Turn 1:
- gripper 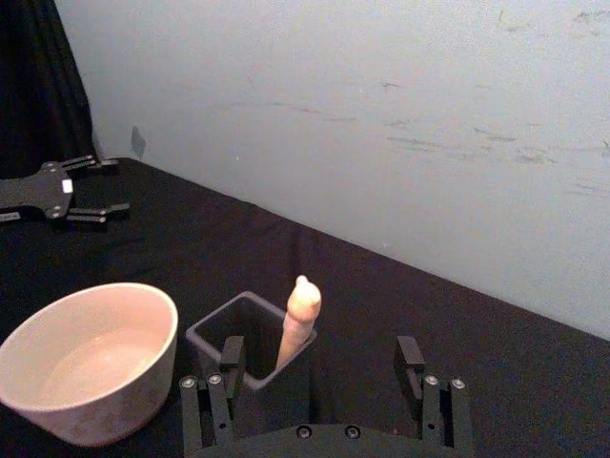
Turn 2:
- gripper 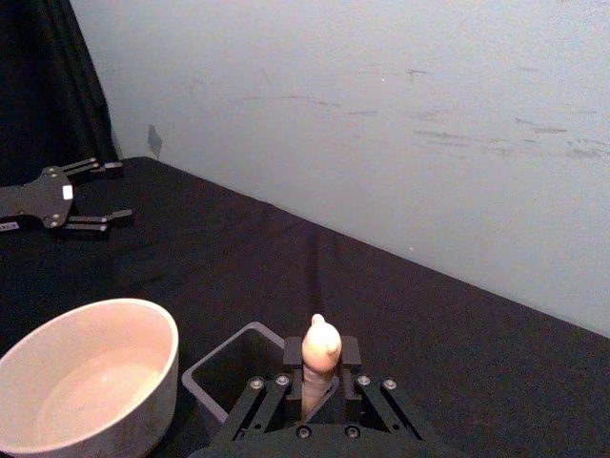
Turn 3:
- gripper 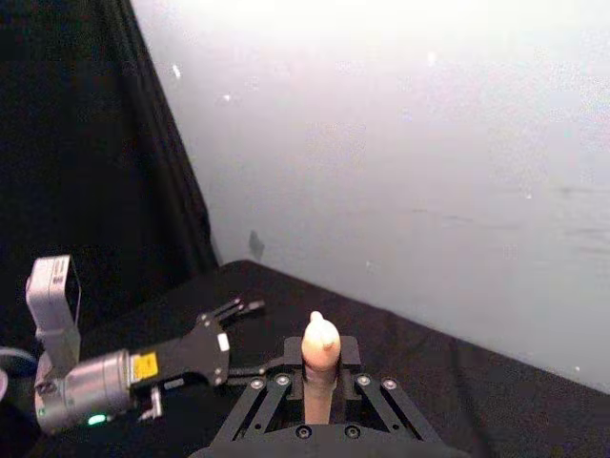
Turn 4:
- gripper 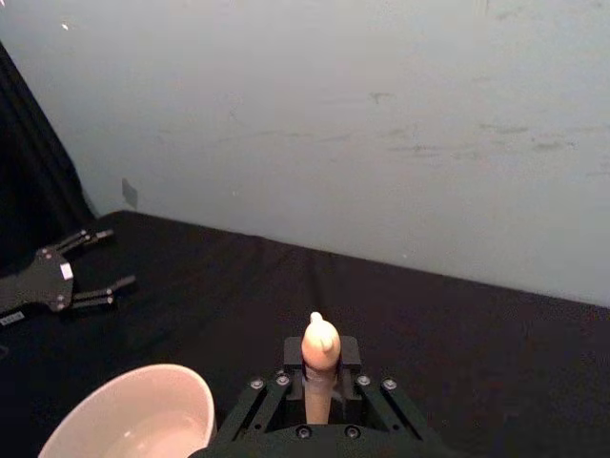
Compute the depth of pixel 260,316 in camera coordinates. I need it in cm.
Around 45.8 cm

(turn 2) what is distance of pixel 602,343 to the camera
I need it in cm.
Around 34.0 cm

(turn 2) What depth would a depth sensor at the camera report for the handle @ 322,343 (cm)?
Around 14.5 cm

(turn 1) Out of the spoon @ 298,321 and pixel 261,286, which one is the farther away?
Pixel 261,286

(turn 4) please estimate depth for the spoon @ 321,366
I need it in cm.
Around 14.6 cm

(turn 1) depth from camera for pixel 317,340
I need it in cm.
Around 38.0 cm

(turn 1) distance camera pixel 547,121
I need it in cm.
Around 34.0 cm

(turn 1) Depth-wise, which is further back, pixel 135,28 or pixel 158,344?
Pixel 135,28

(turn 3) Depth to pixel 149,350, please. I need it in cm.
Around 37.5 cm

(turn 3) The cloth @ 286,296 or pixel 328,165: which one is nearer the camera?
Pixel 328,165

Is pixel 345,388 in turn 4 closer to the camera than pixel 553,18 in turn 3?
Yes

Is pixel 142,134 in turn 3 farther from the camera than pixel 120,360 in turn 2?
Yes

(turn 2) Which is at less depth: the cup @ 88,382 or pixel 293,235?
The cup @ 88,382

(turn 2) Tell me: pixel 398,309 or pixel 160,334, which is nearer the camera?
Pixel 160,334

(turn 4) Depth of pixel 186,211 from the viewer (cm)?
Around 72.7 cm

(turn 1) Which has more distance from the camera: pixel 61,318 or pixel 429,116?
Pixel 429,116

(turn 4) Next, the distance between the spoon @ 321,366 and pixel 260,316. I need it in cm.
Around 32.2 cm

